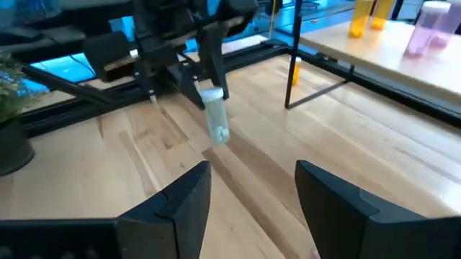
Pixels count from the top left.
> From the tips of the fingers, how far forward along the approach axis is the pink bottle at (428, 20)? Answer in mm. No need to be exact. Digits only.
217
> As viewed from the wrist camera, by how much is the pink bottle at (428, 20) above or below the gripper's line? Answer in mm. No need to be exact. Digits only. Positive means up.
81
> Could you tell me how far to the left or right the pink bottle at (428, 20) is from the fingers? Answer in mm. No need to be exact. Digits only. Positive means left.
-225
